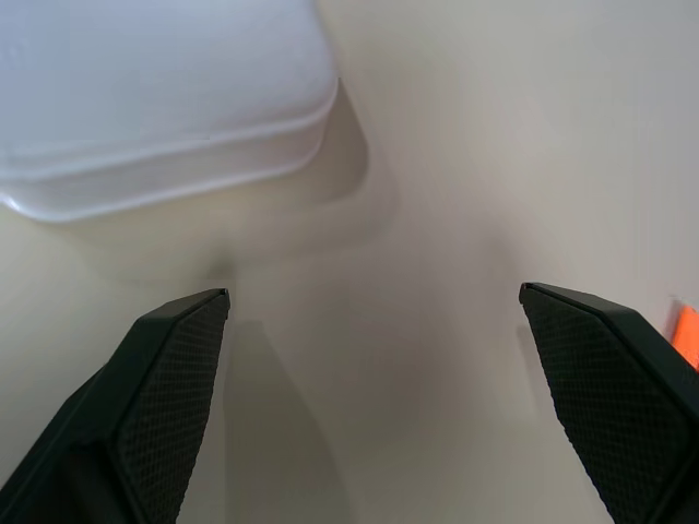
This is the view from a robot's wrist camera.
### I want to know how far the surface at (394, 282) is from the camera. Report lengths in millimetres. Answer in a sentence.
I'd say 116 millimeters.

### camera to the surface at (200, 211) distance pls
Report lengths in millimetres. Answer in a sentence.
It's roughly 109 millimeters from the lens.

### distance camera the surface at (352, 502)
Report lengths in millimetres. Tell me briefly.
About 94 millimeters.

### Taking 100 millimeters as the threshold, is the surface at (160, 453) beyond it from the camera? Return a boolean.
False

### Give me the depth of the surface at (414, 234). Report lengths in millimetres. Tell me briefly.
Estimated at 123 millimeters.

